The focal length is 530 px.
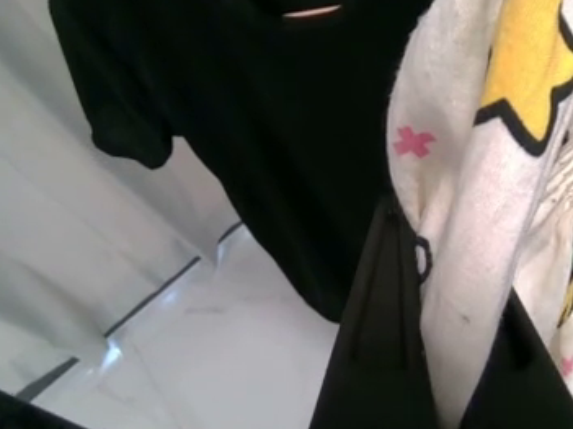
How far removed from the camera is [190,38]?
500 mm

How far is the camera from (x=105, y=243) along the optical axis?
151.1 cm

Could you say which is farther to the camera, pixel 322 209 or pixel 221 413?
pixel 221 413

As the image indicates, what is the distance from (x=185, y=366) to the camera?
145.3 cm

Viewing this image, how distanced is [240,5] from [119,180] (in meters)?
1.004

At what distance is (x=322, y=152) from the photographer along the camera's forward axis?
0.583 metres

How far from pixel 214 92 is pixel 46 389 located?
1332mm

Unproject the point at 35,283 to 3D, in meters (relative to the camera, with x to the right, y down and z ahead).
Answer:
(-0.623, 0.175, 1.449)

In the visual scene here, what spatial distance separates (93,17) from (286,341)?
3.283 ft

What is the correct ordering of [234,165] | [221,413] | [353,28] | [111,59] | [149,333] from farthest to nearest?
[149,333] > [221,413] > [234,165] > [111,59] > [353,28]

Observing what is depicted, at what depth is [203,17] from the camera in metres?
0.474

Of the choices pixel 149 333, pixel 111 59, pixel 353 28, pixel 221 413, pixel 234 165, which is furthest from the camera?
pixel 149 333

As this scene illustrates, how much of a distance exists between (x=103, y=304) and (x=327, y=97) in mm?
1259

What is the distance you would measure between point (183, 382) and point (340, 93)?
1118mm

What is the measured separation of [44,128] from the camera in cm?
126.3

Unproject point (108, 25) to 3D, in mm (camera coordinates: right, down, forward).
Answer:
(-160, -174, 519)

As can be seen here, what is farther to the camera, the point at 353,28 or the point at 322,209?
the point at 322,209

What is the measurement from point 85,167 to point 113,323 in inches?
19.47

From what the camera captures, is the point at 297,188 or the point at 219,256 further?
the point at 219,256

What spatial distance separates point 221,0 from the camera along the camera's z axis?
454 mm

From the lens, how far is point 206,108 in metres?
0.577

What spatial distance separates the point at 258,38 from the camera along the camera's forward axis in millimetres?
478

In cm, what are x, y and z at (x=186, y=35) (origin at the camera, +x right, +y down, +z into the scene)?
(-8.6, -16.2, 49.8)
